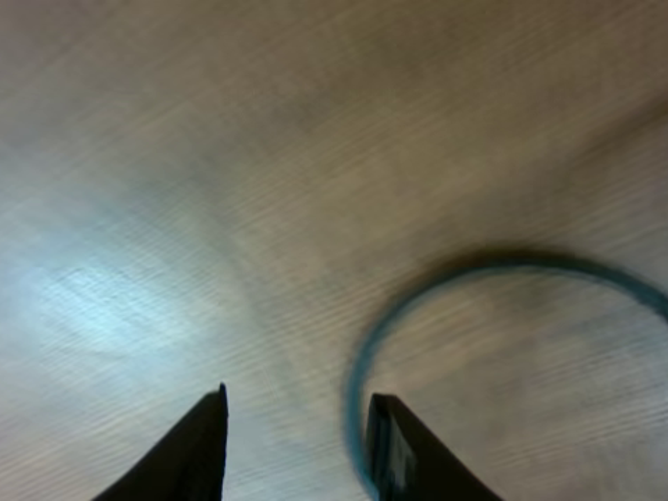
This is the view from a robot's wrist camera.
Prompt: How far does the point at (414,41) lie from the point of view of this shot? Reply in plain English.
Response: Maybe 15.5cm.

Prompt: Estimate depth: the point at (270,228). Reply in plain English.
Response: About 17.1cm.

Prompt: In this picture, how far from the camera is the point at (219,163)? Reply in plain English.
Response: Close to 17.1cm.

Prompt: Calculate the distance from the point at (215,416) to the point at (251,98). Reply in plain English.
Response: It comes to 12.3cm.

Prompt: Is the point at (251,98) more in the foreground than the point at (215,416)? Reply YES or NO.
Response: NO

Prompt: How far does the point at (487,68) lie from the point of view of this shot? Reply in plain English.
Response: It's about 15.3cm away.

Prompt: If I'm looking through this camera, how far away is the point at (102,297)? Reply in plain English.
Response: It's about 18.7cm away.

